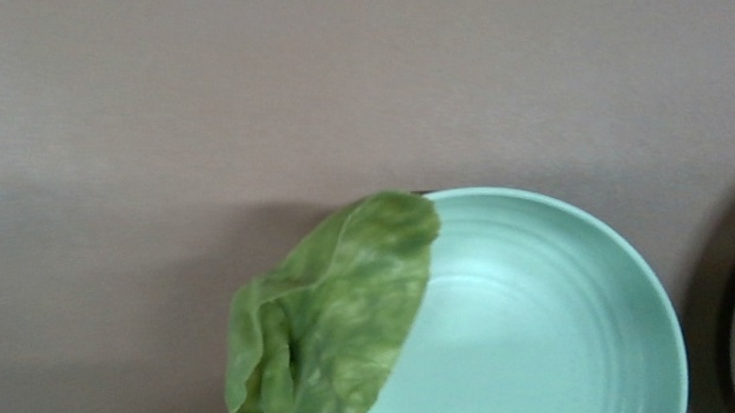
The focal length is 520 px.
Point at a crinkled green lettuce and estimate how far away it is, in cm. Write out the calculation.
Position in the image: (319, 324)
Edge pixels: (249, 282), (397, 357)
Size in pixels = sqrt((397 - 249)^2 + (357 - 282)^2) = 166 px
Physical size ≈ 5.1 cm
Distance from the camera = focal length * physical size / size in pixels = 520 * 5.1 / 166 = 16.0 cm
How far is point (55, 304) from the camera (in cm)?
21.5
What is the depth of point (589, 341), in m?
0.234
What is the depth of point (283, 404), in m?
0.147
